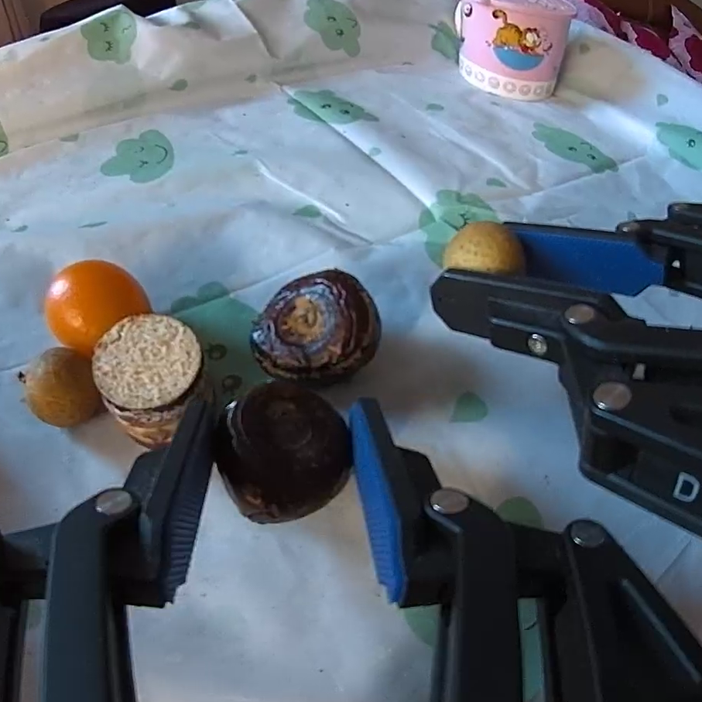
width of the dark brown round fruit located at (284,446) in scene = 3.3cm
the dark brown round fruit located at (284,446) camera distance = 10.7cm
